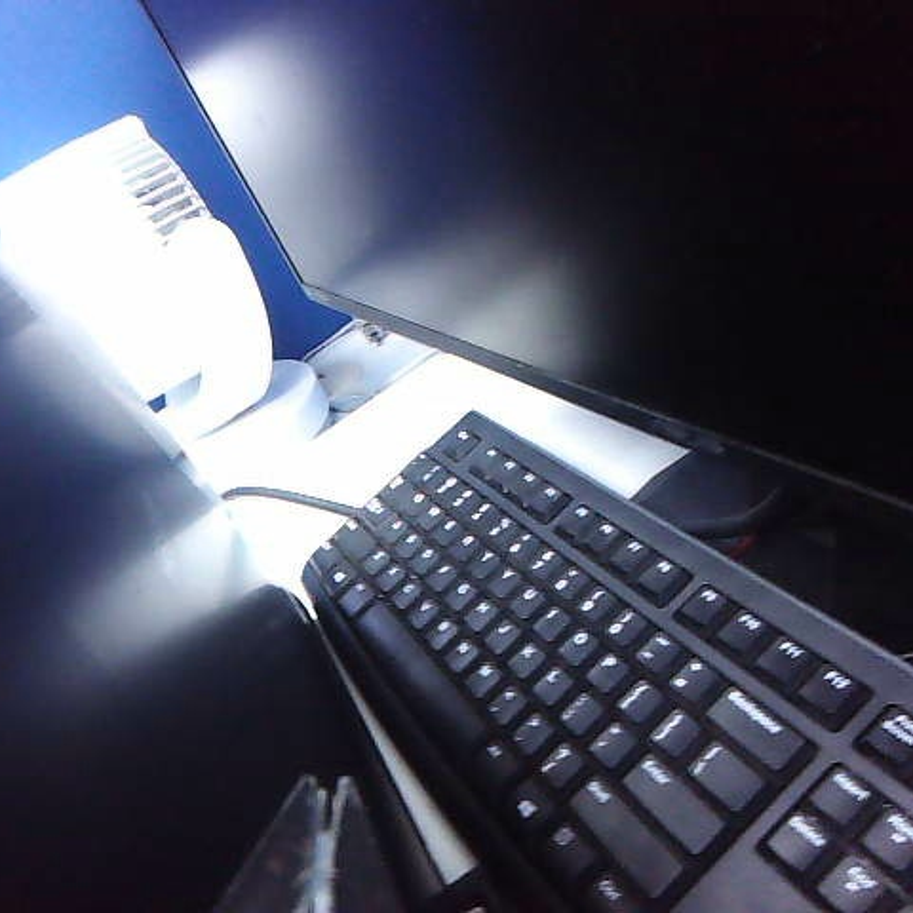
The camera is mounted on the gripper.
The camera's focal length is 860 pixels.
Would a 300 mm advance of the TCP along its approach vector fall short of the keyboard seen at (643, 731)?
no
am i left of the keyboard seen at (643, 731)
yes
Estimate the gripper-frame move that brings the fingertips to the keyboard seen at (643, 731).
92 mm to the right, 170 mm down, 157 mm forward
